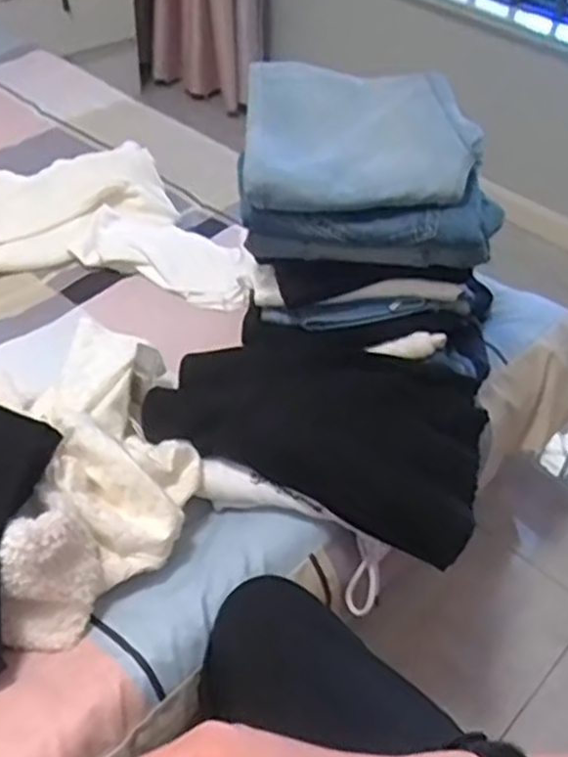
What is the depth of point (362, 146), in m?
0.864
